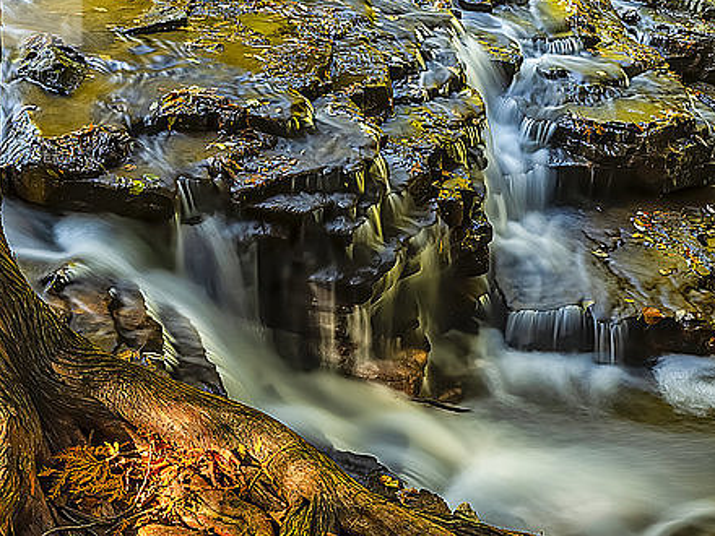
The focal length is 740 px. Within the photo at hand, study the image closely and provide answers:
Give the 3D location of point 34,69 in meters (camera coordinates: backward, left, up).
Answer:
(-6.96, 3.07, 1.90)

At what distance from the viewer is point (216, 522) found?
3.14m

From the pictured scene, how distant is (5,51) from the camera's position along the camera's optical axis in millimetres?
7341

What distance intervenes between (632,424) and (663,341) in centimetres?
112

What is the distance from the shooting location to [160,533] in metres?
3.11

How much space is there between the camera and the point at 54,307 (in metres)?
5.10

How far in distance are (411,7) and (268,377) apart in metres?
5.98

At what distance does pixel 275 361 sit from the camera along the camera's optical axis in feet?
22.0

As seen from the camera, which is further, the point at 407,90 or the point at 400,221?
the point at 407,90

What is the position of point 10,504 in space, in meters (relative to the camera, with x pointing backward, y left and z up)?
(-2.97, 1.44, -0.98)

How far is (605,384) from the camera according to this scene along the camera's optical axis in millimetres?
7797

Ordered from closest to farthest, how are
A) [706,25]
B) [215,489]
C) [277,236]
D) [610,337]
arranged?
[215,489]
[277,236]
[610,337]
[706,25]

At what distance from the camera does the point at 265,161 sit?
252 inches

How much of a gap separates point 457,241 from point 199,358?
3.23 meters

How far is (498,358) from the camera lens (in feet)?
26.1

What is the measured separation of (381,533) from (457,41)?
799 cm

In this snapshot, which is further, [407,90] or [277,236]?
[407,90]

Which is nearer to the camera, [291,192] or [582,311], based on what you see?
[291,192]

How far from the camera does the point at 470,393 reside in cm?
748

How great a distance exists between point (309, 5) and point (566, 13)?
446 centimetres

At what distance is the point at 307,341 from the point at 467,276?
211cm

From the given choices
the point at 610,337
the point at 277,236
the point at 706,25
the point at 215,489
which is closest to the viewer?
the point at 215,489

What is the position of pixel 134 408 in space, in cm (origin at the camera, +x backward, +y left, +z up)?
(-362, 112, -70)
